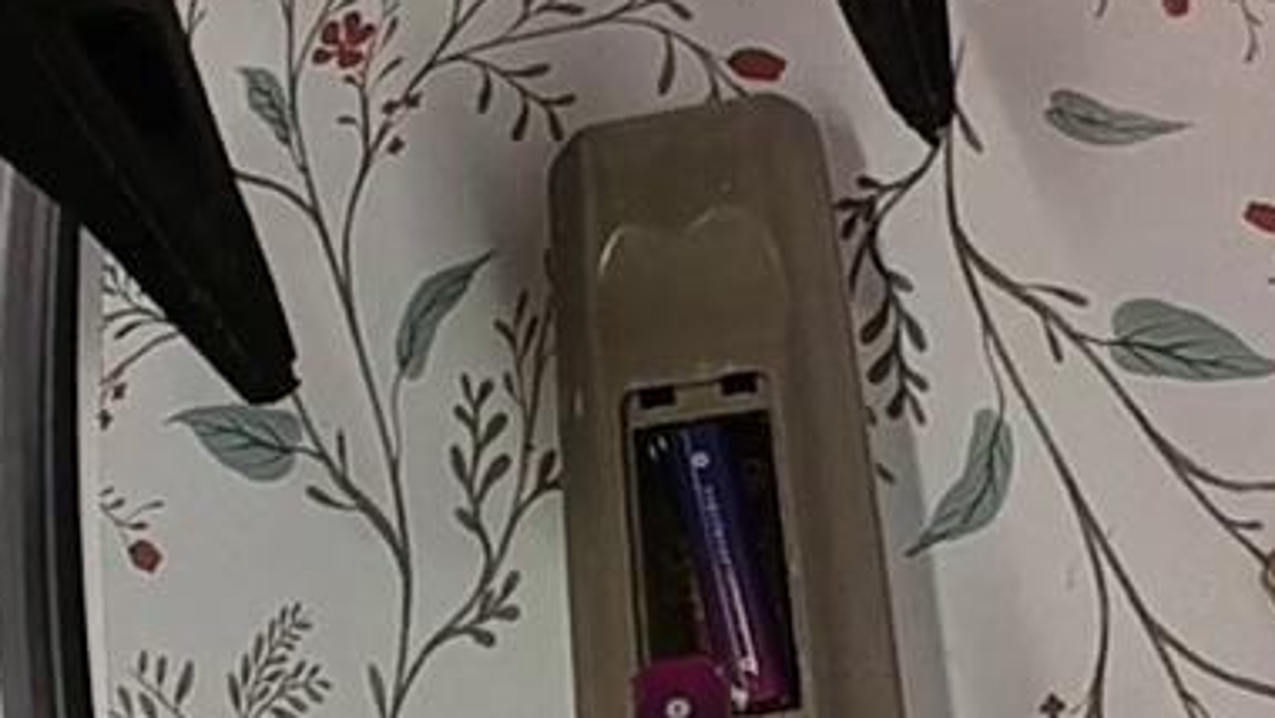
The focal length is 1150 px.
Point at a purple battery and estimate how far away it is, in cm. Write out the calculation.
Pixel: (719, 528)
Endpoints: (690, 428), (766, 710)
Apparent span = √((766 − 690)² + (710 − 428)²) = 292 px
Actual span ≈ 4.3 cm
Depth = focal length × actual span ÷ apparent span = 1150 × 4.3 ÷ 292 = 16.9 cm
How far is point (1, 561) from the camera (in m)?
0.222
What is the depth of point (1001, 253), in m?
0.193
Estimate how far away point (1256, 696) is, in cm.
16.0
